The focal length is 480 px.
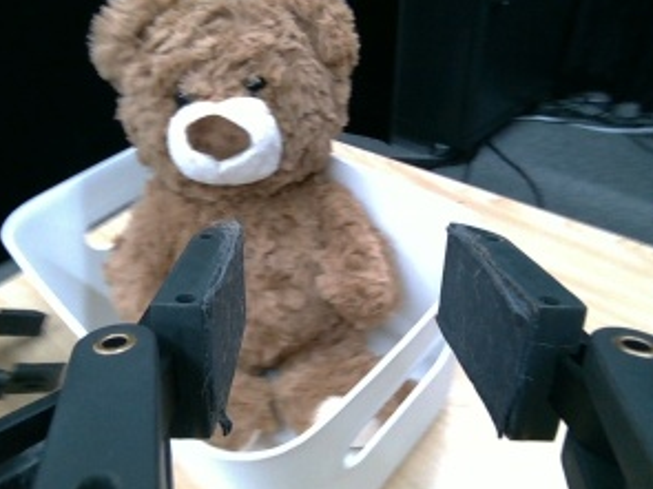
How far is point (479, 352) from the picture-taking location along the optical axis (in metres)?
0.091

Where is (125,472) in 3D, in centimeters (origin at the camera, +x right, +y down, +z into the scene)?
(-2.0, 2.3, 4.7)

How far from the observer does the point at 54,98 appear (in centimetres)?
110.9

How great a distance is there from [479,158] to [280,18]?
1.589 meters

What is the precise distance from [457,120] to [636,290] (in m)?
1.273

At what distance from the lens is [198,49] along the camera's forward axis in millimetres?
242

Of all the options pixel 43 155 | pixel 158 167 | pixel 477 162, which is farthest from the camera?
pixel 477 162

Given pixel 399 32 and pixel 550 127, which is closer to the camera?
pixel 399 32

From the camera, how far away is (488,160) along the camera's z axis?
1.712 meters

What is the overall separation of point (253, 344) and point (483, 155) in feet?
5.277

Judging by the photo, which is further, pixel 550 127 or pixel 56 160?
pixel 550 127

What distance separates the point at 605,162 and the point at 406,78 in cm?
72.4

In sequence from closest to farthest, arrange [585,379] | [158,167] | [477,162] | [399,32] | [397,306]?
[585,379], [158,167], [397,306], [399,32], [477,162]

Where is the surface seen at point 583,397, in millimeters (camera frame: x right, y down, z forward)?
(37, 22, 71)

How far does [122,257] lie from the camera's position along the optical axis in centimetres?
31.2

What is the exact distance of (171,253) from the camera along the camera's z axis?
1.027ft

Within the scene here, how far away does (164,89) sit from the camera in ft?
0.821

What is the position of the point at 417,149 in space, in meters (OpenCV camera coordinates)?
(0.327, -0.345, 1.761)

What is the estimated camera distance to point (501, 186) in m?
1.585

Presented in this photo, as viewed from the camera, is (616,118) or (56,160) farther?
(616,118)

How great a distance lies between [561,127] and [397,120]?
0.637 meters

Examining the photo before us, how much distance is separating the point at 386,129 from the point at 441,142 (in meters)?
0.206

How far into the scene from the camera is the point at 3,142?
106.5 cm
